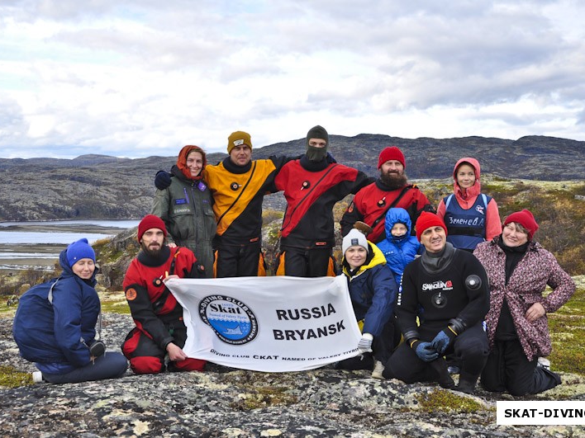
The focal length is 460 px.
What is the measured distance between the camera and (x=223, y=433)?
6004mm

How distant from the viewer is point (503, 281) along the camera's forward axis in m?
9.11

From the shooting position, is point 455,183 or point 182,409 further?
point 455,183

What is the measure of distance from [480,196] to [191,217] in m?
6.86

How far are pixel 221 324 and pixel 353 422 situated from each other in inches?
166

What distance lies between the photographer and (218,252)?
38.7ft

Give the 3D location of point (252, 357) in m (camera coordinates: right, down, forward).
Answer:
(-0.85, 2.95, 9.76)

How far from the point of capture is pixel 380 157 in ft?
35.7

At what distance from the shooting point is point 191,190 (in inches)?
450

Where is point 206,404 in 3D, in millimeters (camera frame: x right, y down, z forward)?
(-1423, 3060, 7547)

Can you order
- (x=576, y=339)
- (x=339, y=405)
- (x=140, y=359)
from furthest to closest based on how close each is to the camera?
(x=576, y=339)
(x=140, y=359)
(x=339, y=405)

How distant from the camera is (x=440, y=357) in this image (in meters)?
8.68

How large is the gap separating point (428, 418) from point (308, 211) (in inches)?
222

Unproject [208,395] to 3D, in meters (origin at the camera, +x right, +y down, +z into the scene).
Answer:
(-1.45, 3.06, 7.94)

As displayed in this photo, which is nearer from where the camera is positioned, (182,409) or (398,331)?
(182,409)

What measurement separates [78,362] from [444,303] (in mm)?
6924

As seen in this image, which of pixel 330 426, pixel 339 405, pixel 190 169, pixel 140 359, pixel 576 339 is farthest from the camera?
pixel 576 339

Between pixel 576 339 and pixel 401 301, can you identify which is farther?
pixel 576 339

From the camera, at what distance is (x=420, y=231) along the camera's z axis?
347 inches

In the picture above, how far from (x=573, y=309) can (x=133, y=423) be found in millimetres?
24419

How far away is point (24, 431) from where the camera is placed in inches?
228

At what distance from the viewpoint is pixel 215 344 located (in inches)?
393

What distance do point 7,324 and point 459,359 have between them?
1464cm
